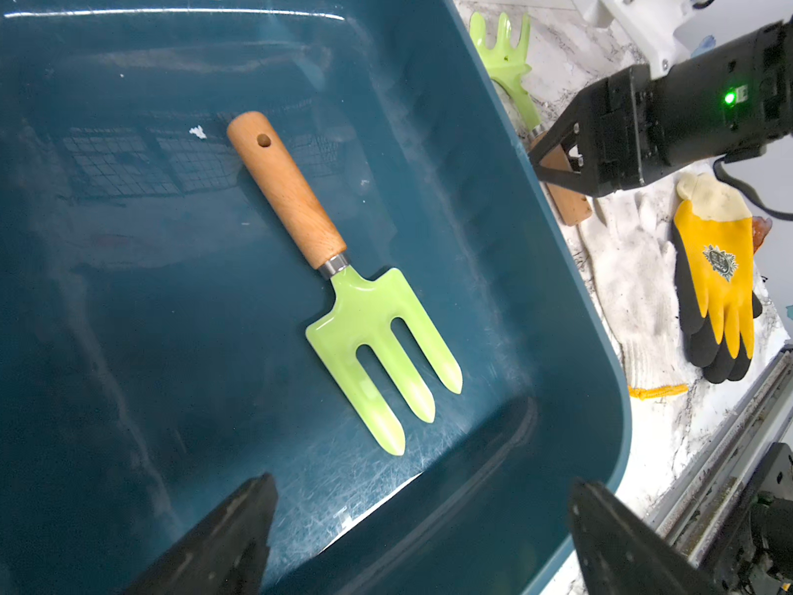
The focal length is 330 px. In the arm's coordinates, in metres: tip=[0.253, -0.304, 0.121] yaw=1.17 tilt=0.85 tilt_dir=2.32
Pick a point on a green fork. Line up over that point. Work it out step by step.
Green fork: at (334, 266)
Spot straight below the gripper: (341, 451)
Offset right in the image ≈ -0.014 m
Offset up in the image ≈ 0.096 m
Image right, in the arm's axes = (cos(yaw), sin(yaw)) = (cos(1.17), sin(1.17)) = (0.390, 0.921)
Image up, in the arm's axes = (-sin(yaw), cos(yaw)) = (-0.921, 0.390)
Move = offset right × image right + offset up × image up = -0.014 × (0.390, 0.921) + 0.096 × (-0.921, 0.390) = (-0.094, 0.025) m
Goal = tip + move = (0.253, -0.304) + (-0.094, 0.025) = (0.159, -0.279) m
Distance to move = √((-0.094)² + 0.025²) = 0.097 m
Lined up before the move (within 0.02 m)? 0.097 ≥ 0.02, so no
